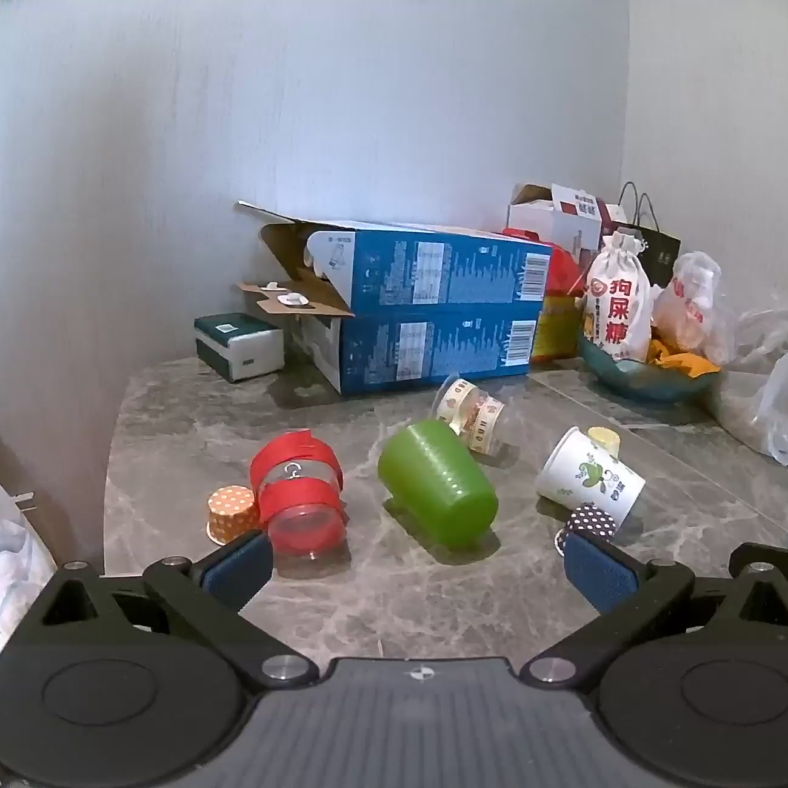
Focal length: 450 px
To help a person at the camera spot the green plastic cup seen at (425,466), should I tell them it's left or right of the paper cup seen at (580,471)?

Left.

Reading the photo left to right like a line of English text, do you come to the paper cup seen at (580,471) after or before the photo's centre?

After.

